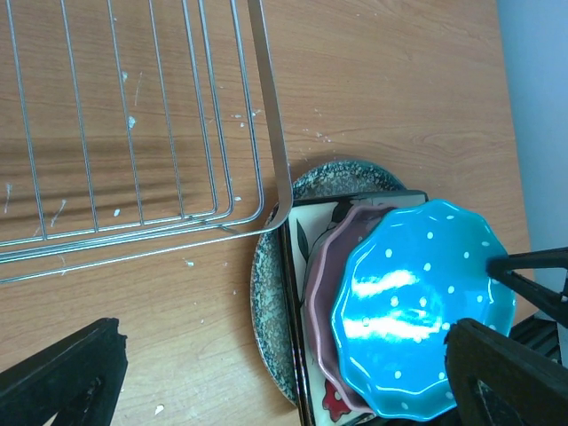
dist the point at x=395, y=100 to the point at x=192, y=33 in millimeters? 277 mm
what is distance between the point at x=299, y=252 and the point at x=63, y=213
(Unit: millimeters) 185 mm
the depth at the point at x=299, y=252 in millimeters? 306 mm
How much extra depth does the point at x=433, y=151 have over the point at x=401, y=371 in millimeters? 181 mm
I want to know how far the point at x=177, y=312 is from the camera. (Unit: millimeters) 282 mm
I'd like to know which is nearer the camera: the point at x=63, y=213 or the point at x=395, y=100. the point at x=63, y=213
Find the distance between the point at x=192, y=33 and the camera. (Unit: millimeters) 311 mm
